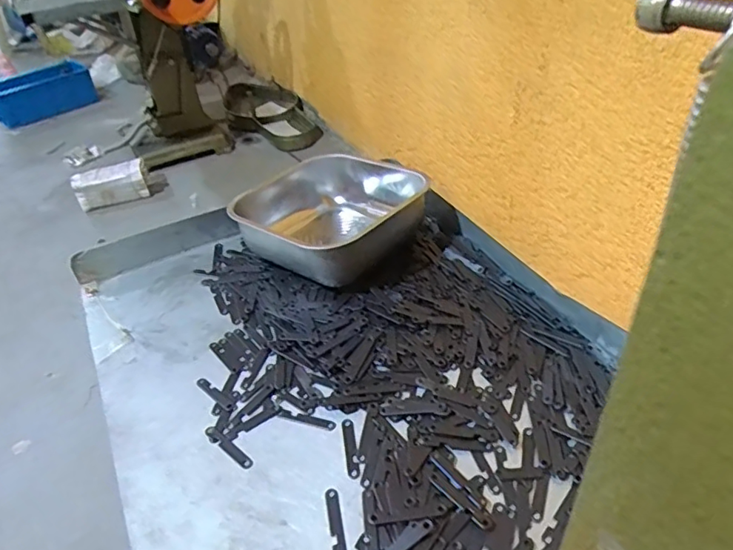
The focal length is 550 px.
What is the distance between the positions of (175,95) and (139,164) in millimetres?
412

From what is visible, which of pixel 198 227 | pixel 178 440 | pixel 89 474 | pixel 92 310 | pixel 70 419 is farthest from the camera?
pixel 70 419

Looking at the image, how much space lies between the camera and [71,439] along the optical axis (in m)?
1.459

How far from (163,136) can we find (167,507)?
2370 mm

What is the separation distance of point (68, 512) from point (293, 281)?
3.687ft

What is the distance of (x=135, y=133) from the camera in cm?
249.5

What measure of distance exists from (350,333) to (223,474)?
0.160 metres

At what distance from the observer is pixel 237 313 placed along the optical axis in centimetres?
55.8

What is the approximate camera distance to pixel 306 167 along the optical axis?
0.670m

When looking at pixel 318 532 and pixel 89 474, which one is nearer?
pixel 318 532

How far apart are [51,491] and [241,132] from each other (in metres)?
1.772

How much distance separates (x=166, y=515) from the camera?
38.8 centimetres

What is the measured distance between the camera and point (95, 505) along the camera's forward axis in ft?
4.259

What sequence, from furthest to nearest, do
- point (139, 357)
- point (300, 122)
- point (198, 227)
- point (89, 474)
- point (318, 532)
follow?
point (300, 122)
point (89, 474)
point (198, 227)
point (139, 357)
point (318, 532)

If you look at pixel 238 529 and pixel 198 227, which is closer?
pixel 238 529

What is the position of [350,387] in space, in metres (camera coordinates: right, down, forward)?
(-0.013, 0.094, 0.463)

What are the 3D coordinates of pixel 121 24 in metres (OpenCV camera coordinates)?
(-0.892, -0.913, 2.019)

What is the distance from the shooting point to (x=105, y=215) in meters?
2.237

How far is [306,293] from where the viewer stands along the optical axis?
55.7 centimetres

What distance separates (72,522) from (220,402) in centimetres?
111.2

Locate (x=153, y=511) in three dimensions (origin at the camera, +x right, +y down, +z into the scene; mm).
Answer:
(-150, 166, 391)

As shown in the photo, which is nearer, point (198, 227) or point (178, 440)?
point (178, 440)

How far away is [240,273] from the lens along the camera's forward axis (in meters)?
0.602
